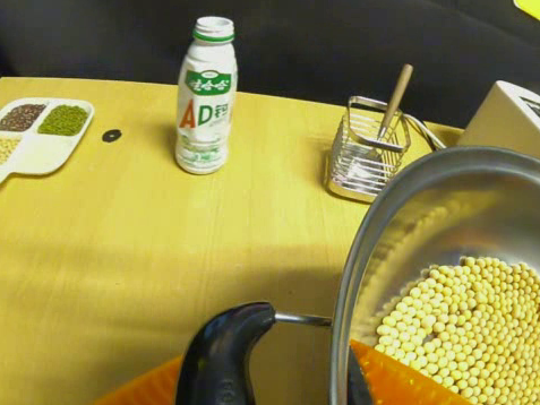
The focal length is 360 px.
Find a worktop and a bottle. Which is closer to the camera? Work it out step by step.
Worktop: at (30, 294), depth ≈ 27.1 cm
Bottle: at (207, 96), depth ≈ 35.8 cm
Comparison: 27.1 < 35.8
Answer: worktop
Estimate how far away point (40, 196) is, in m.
0.359
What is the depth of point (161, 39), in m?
0.549
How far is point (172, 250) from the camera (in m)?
0.352
